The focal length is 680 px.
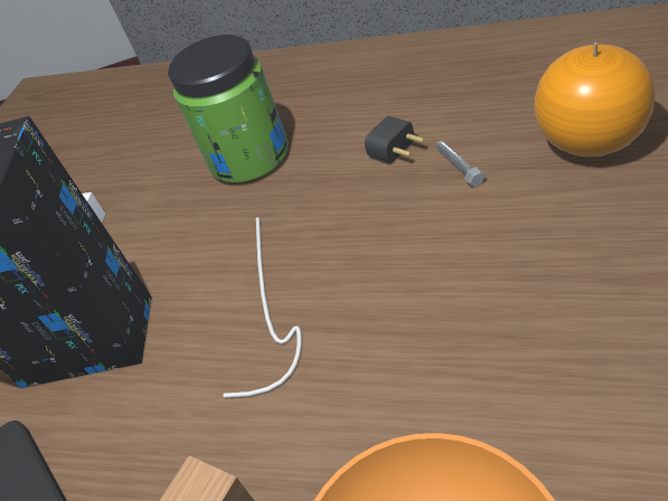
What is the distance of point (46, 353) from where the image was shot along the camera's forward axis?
18.20 inches

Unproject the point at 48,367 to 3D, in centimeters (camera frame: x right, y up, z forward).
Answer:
(-20.1, -8.2, 47.3)

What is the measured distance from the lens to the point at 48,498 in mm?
407

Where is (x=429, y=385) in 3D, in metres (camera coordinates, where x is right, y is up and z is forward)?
(0.058, -0.082, 0.413)

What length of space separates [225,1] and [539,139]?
62.9cm

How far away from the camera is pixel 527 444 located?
14.71 inches

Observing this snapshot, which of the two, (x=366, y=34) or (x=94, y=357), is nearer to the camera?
(x=94, y=357)

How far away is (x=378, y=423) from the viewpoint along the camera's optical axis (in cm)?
40.3

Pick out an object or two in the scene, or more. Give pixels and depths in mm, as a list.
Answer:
- jar (228, 107): 533 mm
- bolt (461, 164): 529 mm
- box (45, 266): 403 mm

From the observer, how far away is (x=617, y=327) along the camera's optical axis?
0.41m

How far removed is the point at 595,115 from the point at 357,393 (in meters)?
0.25

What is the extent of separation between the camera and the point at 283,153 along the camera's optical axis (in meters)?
0.59

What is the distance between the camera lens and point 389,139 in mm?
550

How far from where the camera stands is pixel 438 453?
1.180 feet

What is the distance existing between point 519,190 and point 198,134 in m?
0.26

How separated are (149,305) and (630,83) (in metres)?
0.38

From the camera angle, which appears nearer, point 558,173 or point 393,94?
point 558,173

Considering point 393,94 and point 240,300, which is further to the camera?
point 393,94
